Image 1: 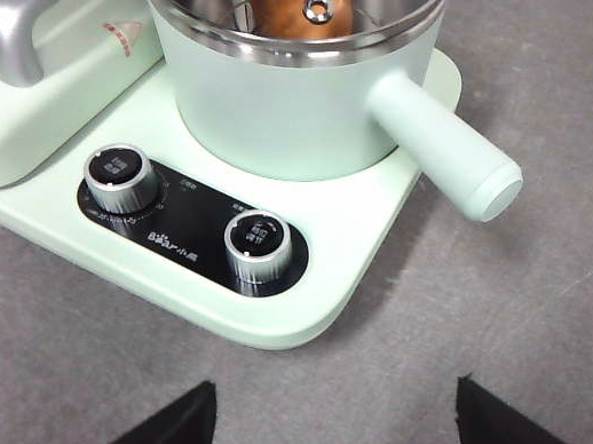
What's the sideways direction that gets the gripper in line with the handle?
Right.
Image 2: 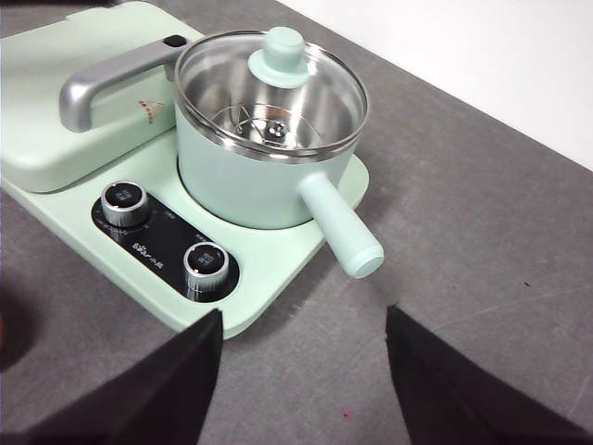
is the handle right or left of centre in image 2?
Left.
